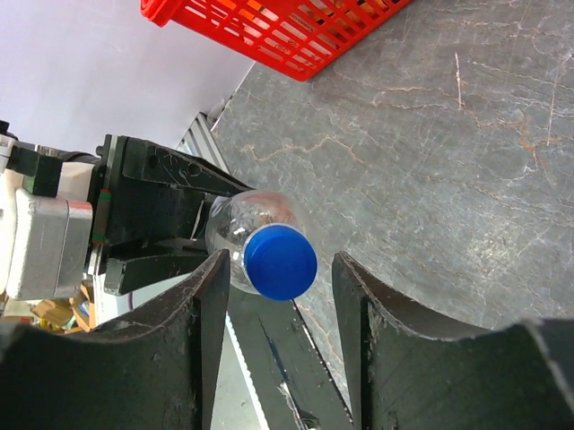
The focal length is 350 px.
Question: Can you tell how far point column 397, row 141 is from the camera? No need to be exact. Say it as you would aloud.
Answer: sixteen inches

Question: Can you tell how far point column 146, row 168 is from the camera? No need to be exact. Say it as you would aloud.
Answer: eight inches

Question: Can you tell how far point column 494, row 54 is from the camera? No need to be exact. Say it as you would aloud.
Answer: thirteen inches

